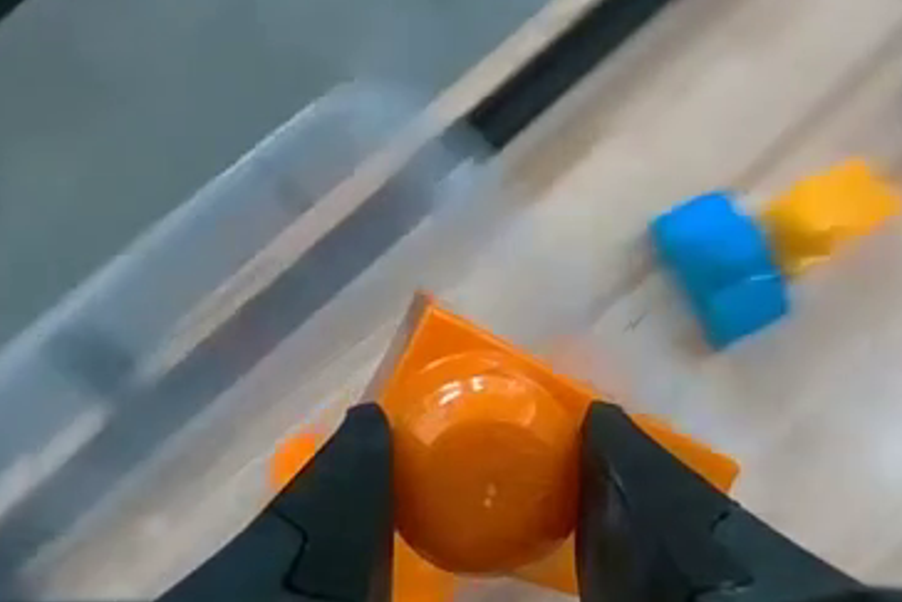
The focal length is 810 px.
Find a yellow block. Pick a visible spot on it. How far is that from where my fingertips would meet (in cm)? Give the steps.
Where the fingertips would meet: pixel (473, 452), depth ~ 11.0 cm
Yellow block: pixel (843, 201), depth ~ 32.3 cm
Ahead = object depth - fingertip depth = 32.3 - 11.0 = 21.3 cm
Right of the fingertips ~ 17.0 cm
Down from the fingertips ~ -6.4 cm
Straight-line distance = sqrt(ahead**2 + right**2 + down**2) = sqrt(21.3**2 + 17.0**2 + (-6.4)**2) = 28.0 cm
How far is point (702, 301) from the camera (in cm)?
33.4
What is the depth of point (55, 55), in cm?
165.9
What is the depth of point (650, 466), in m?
0.09
